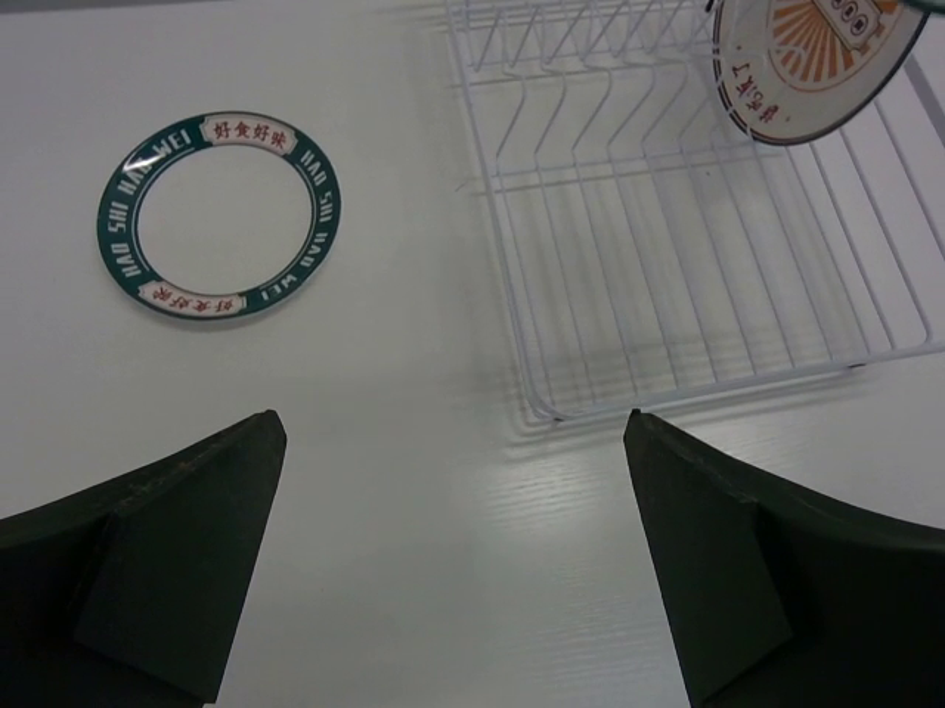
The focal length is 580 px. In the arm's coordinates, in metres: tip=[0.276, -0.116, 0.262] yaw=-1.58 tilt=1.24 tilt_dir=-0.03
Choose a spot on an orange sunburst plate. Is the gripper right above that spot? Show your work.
Orange sunburst plate: at (806, 58)
Where the gripper would land: (442, 520)
Gap right in the picture ≈ 0.257 m
Gap up in the picture ≈ 0.310 m
Picture right, in the arm's axes = (cos(yaw), sin(yaw)) = (cos(-1.58), sin(-1.58)) = (-0.009, -1.000)
Picture up, in the arm's axes = (-sin(yaw), cos(yaw)) = (1.000, -0.009)
Move = gap right · picture right + gap up · picture up = 0.257 · (-0.009, -1.000) + 0.310 · (1.000, -0.009) = (0.308, -0.260) m
New position = tip + move = (0.276, -0.116) + (0.308, -0.260) = (0.584, -0.376) m
Distance to move = √(0.308² + (-0.260)²) = 0.403 m
Lined up (within 0.02 m)? 0.403 ≥ 0.02, so no
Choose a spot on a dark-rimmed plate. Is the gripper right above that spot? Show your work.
Dark-rimmed plate: at (217, 213)
Where the gripper would land: (442, 520)
Gap right in the picture ≈ -0.176 m
Gap up in the picture ≈ 0.228 m
Picture right, in the arm's axes = (cos(yaw), sin(yaw)) = (cos(-1.58), sin(-1.58)) = (-0.009, -1.000)
Picture up, in the arm's axes = (-sin(yaw), cos(yaw)) = (1.000, -0.009)
Move = gap right · picture right + gap up · picture up = -0.176 · (-0.009, -1.000) + 0.228 · (1.000, -0.009) = (0.230, 0.174) m
New position = tip + move = (0.276, -0.116) + (0.230, 0.174) = (0.506, 0.058) m
Distance to move = √(0.230² + 0.174²) = 0.288 m
Lined up (within 0.02 m)? 0.288 ≥ 0.02, so no
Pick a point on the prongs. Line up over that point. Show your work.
Prongs: at (600, 92)
Where the gripper would land: (442, 520)
Gap right in the picture ≈ 0.133 m
Gap up in the picture ≈ 0.359 m
Picture right, in the arm's axes = (cos(yaw), sin(yaw)) = (cos(-1.58), sin(-1.58)) = (-0.009, -1.000)
Picture up, in the arm's axes = (-sin(yaw), cos(yaw)) = (1.000, -0.009)
Move = gap right · picture right + gap up · picture up = 0.133 · (-0.009, -1.000) + 0.359 · (1.000, -0.009) = (0.358, -0.136) m
New position = tip + move = (0.276, -0.116) + (0.358, -0.136) = (0.634, -0.252) m
Distance to move = √(0.358² + (-0.136)²) = 0.383 m
Lined up already (within 0.02 m)? 0.383 ≥ 0.02, so no
